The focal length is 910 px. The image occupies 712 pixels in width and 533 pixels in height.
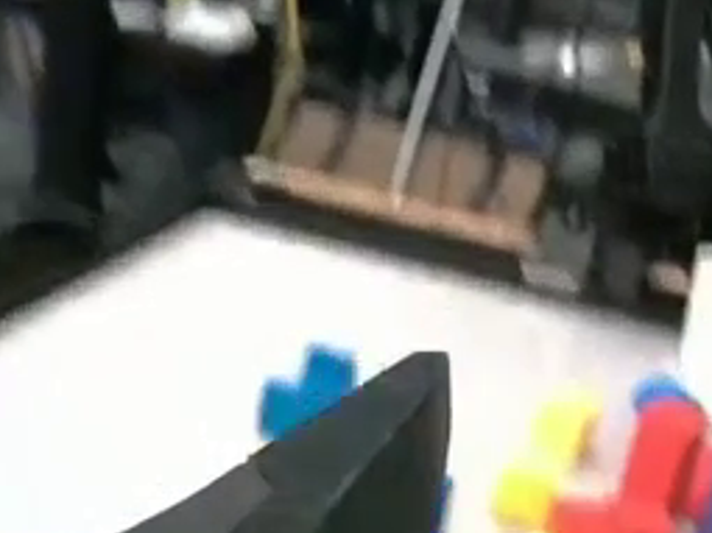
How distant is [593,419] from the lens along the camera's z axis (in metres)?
0.532

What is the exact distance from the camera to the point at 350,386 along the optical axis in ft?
1.764

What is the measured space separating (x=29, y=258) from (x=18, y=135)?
10.098ft

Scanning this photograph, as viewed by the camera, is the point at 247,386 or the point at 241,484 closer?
the point at 241,484

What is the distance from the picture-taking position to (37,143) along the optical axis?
199.8cm

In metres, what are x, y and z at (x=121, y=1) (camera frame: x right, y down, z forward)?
(-0.499, -0.583, 2.089)

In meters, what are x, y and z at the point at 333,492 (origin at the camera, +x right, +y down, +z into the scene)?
(-0.001, 0.017, 0.072)

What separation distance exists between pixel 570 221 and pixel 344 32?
2.571m

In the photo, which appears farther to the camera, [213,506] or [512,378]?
[512,378]

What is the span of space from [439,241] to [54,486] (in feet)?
1.428

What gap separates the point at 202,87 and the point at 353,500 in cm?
208.9

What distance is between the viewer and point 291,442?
0.084m

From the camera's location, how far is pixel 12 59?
11.321 feet

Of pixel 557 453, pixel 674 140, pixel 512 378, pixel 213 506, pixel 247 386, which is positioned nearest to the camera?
pixel 213 506

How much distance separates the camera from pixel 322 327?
2.099 ft

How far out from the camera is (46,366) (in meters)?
0.549

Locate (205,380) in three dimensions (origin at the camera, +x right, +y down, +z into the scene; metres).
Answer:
(-0.084, 0.067, 0.556)

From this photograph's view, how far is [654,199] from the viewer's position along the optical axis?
0.709 meters

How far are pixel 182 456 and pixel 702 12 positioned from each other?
50.0 cm

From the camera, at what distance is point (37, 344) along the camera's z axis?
1.874 ft

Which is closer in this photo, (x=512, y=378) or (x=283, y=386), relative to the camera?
(x=283, y=386)

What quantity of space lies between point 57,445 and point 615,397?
0.342 meters

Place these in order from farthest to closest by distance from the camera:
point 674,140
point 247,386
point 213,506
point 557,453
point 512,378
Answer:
1. point 674,140
2. point 512,378
3. point 247,386
4. point 557,453
5. point 213,506
